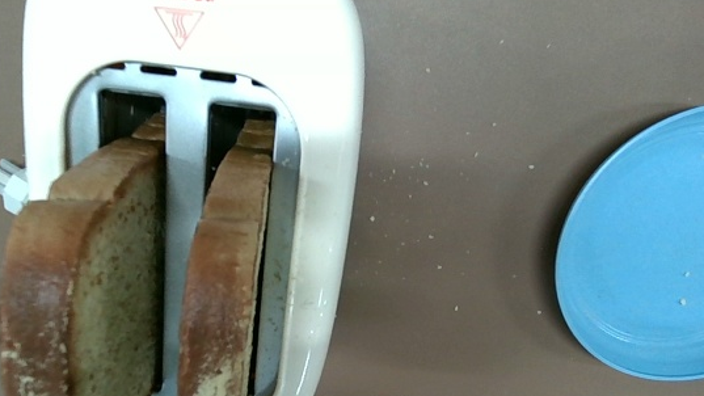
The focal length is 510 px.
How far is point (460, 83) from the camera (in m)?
0.33
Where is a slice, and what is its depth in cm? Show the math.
Pixel: (224, 261)
Opposite edges: (184, 296), (256, 304)
Size in the image = sqrt((256 - 184)^2 + (304 - 296)^2) = 72 px
Real size: about 1.9 cm
Depth = focal length * real size / size in the image = 510 * 1.9 / 72 = 13.5 cm
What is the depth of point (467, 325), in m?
0.39
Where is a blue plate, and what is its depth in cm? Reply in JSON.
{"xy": [646, 251], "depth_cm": 36.1}
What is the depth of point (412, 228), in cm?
36.5
